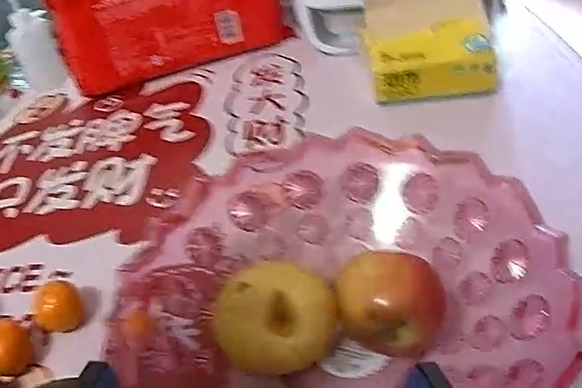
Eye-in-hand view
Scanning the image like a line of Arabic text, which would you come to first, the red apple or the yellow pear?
the red apple
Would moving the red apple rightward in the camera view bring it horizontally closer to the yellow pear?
no
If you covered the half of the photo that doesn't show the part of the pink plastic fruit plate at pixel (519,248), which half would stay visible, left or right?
right
